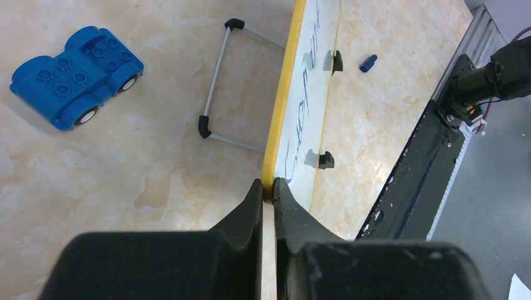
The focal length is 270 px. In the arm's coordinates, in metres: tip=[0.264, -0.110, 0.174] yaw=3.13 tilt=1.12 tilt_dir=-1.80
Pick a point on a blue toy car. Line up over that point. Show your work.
Blue toy car: at (65, 84)
Going straight down, the gripper lands at: (206, 195)
Offset right in the picture ≈ -0.129 m
Offset up in the picture ≈ 0.084 m
Picture right, in the arm's axes = (cos(yaw), sin(yaw)) = (cos(3.13), sin(3.13)) = (-1.000, 0.012)
Picture up, in the arm's axes = (-sin(yaw), cos(yaw)) = (-0.012, -1.000)
Move = offset right * picture right + offset up * picture up = -0.129 * (-1.000, 0.012) + 0.084 * (-0.012, -1.000) = (0.128, -0.086) m
New position = tip + move = (0.264, -0.110) + (0.128, -0.086) = (0.392, -0.196) m
Length of the move = sqrt(0.128^2 + (-0.086)^2) = 0.154 m
Lined up already (within 0.02 m)? 0.154 >= 0.02, so no
